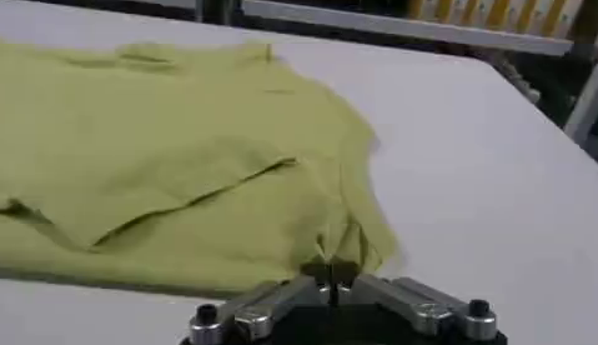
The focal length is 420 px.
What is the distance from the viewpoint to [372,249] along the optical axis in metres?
0.247

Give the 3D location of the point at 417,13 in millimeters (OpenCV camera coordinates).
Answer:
(308, -412, 1064)

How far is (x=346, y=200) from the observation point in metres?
0.284

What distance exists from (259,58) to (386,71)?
0.163 metres

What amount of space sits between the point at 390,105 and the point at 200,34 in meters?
0.285

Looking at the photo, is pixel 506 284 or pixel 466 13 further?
pixel 466 13

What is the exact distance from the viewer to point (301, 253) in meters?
0.238

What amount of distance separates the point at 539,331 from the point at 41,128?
36.4cm

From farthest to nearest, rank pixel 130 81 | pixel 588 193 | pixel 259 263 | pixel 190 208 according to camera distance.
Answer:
pixel 130 81 > pixel 588 193 > pixel 190 208 > pixel 259 263

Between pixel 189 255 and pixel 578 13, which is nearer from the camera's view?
pixel 189 255

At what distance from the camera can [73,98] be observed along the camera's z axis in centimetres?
37.0

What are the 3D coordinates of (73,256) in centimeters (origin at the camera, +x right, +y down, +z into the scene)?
(-11.8, 4.4, 21.9)

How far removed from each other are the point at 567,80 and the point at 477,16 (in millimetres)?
313

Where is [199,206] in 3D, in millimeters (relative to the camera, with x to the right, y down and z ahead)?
(-63, 22, 264)

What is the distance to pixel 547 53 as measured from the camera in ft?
3.540

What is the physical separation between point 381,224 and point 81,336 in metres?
0.176

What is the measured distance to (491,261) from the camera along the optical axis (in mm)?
252

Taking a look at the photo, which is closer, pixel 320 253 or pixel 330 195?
pixel 320 253

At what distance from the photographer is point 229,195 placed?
0.276 meters

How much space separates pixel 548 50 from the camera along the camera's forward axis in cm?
107.3

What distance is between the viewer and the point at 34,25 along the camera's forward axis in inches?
20.45

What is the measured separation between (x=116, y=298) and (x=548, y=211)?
30.1 cm

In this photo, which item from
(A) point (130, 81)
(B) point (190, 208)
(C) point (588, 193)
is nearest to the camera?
(B) point (190, 208)
